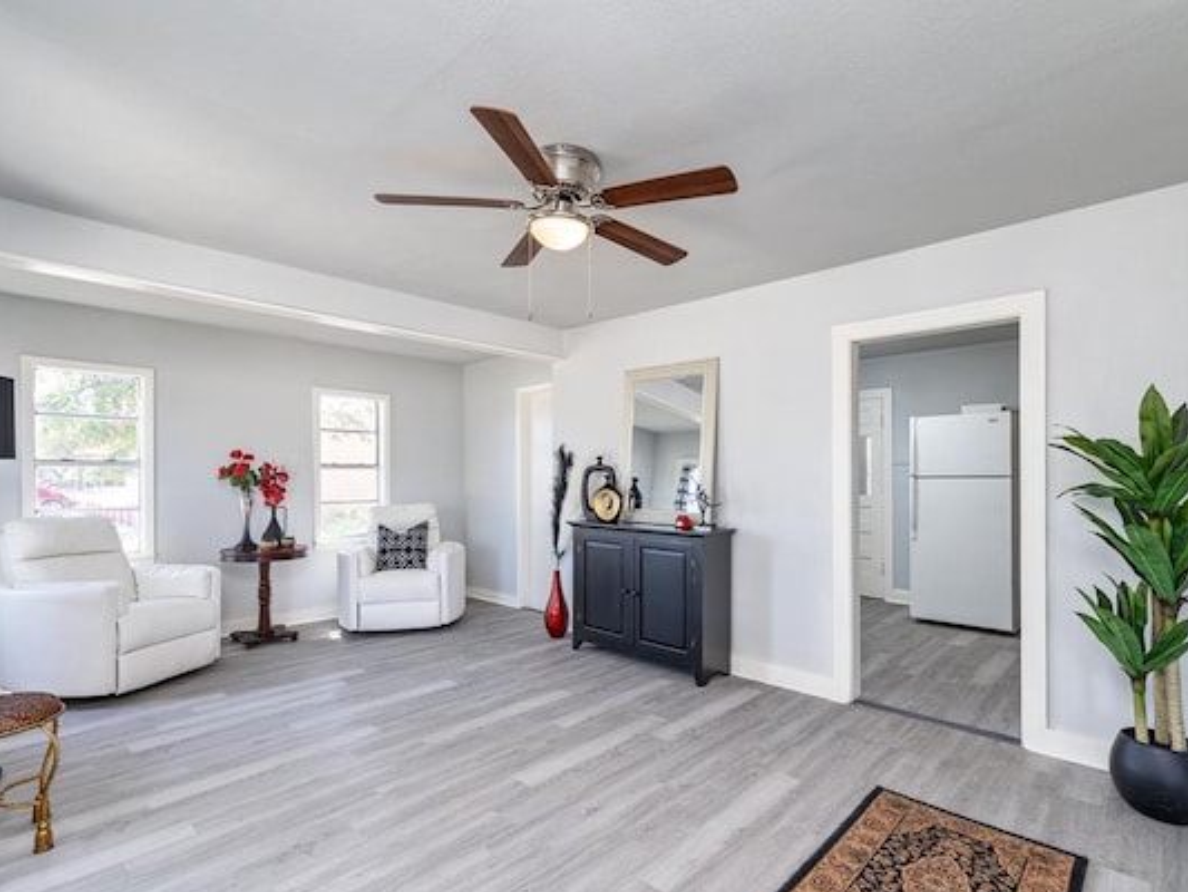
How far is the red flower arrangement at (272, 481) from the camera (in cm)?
518.0
